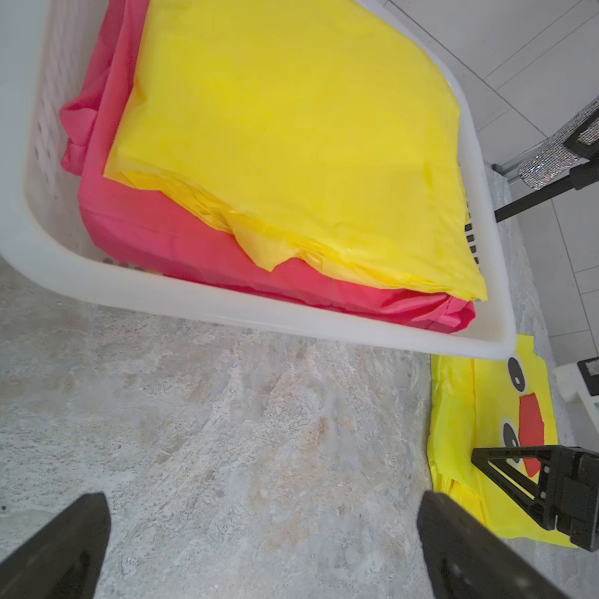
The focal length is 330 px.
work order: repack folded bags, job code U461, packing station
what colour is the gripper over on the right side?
black
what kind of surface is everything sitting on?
it's a mottled grey surface that looks like stone.
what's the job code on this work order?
the job code is U461.
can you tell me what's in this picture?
a white plastic basket holding folded pink and yellow plastic-looking packages sits on a mottled grey surface, while a black robot gripper on the right reaches over another yellow package with a cartoon face.
Which way and how far, horizontally and vertically, to line the fingers up with the white basket at (2, 197)? Answer in centimetres.
left by 8.3 centimetres and up by 7.0 centimetres
